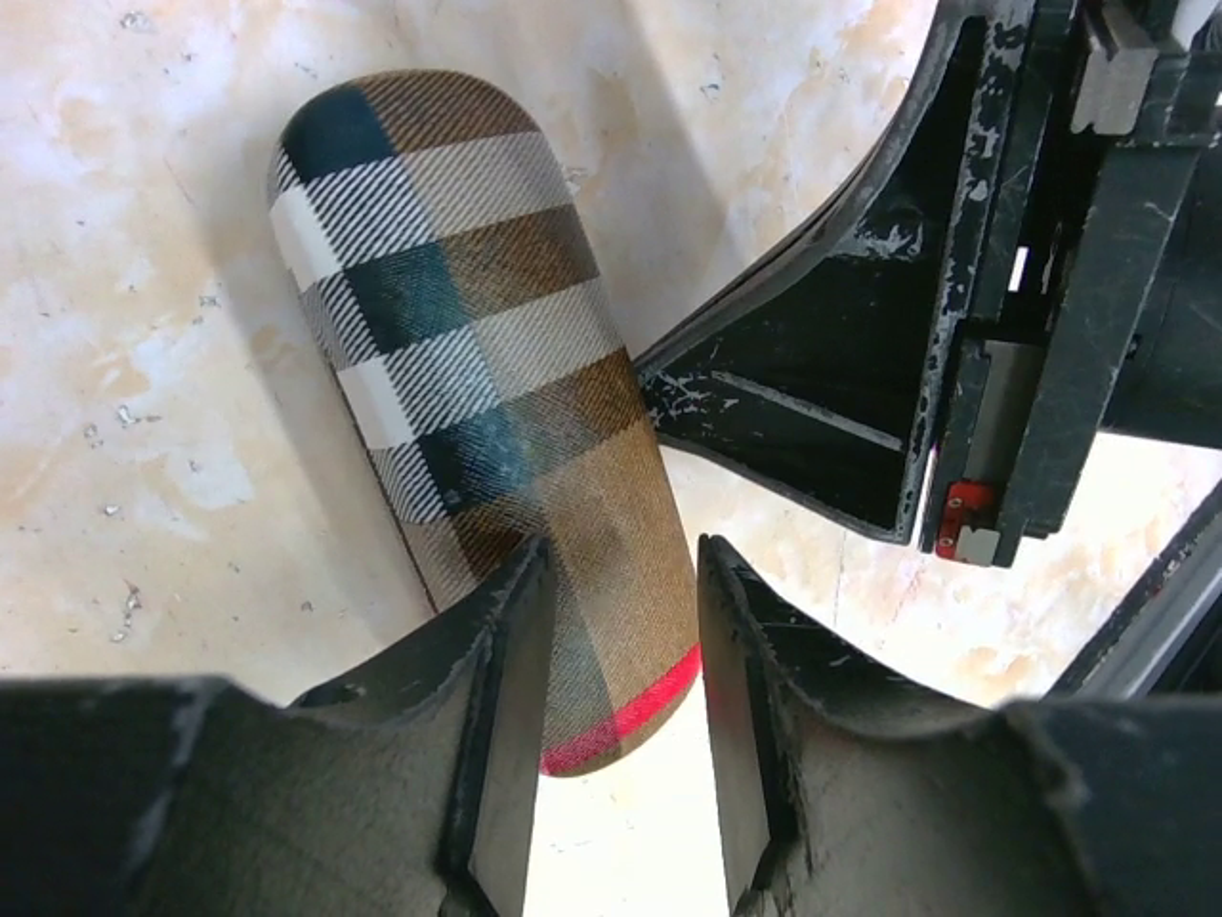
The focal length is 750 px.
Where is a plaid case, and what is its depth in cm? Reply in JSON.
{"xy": [430, 237], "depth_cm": 13.7}
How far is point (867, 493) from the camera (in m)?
0.159
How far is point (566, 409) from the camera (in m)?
0.152
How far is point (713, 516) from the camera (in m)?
0.222
